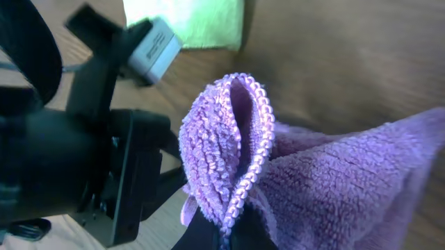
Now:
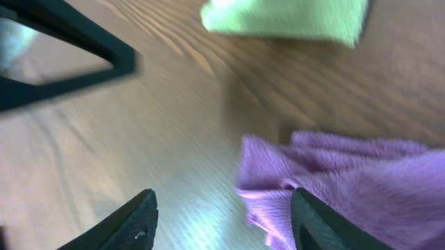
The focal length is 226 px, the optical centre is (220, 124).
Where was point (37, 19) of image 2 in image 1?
moved
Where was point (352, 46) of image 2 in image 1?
[239, 52]
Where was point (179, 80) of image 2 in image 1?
hidden
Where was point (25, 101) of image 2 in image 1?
moved
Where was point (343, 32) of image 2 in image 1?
[228, 42]
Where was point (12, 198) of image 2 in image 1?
out of view
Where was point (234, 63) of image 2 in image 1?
hidden
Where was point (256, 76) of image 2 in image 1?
[169, 86]
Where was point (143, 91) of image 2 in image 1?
hidden
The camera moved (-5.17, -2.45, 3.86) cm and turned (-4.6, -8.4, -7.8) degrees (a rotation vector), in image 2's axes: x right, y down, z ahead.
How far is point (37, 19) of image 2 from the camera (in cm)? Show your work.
Match in image 1: it moved, so can't triangulate
Depth by eye: about 10.4 cm
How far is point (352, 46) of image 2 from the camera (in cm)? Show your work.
Match in image 1: (239, 52)
Lens distortion: small
Without the rotation = (239, 52) rotated by (4.6, 8.4, 7.8) degrees = (286, 35)
Parallax in x = 286 - 352 = -66 px
Pixels from centre = 286 - 220 = 66 px
Depth = (focal length * move right - pixels from centre * move ahead) / parallax = (226 * (-5.17) - 66 * 3.86) / (-66) = (-1168.42 - 254.76) / (-66) = -1423.18 / (-66) = 21.6 cm
